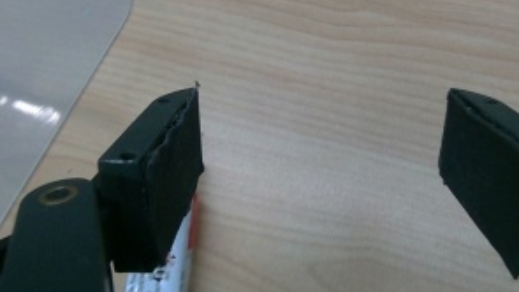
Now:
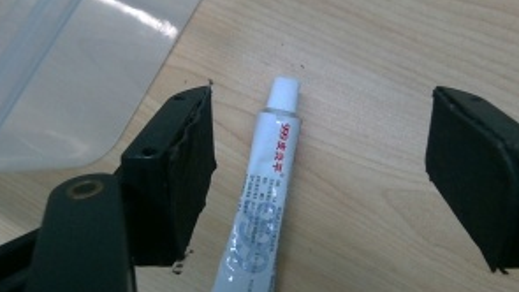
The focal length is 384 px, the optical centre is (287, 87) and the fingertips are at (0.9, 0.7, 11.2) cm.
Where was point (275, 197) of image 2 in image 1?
out of view
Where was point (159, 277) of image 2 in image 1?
out of view
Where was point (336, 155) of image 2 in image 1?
[249, 230]
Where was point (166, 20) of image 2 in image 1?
[49, 106]
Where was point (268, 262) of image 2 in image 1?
out of view
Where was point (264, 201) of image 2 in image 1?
out of view
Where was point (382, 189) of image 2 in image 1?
[308, 264]
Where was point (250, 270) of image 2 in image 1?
out of view
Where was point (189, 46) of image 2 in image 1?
[75, 131]
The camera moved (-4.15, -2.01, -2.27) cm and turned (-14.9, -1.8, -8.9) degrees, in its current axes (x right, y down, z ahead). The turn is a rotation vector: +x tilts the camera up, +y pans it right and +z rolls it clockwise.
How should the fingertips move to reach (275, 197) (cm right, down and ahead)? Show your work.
In image 1: out of view, so can't triangulate
Depth by eye ≈ 17.3 cm
Right of the camera = (x − centre x) × depth / focal length = (275 − 287) × 17.3 / 384 = -0.5 cm
Down from the camera = (y − centre y) × depth / focal length = (197 − 87) × 17.3 / 384 = 5.0 cm
From the fingertips = (right, down, depth) − fingertips = (-0.5, 5.0, 17.3) − (0.9, 0.7, 11.2) = (-1.4, 4.3, 6.1) cm
Between the fingers? no
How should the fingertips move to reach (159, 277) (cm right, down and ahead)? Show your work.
In image 1: out of view, so can't triangulate
Depth by eye ≈ 18.1 cm
Right of the camera = (x − centre x) × depth / focal length = (159 − 287) × 18.1 / 384 = -6.0 cm
Down from the camera = (y − centre y) × depth / focal length = (277 − 87) × 18.1 / 384 = 9.0 cm
From the fingertips = (right, down, depth) − fingertips = (-6.0, 9.0, 18.1) − (0.9, 0.7, 11.2) = (-6.9, 8.3, 6.9) cm
Between the fingers? no
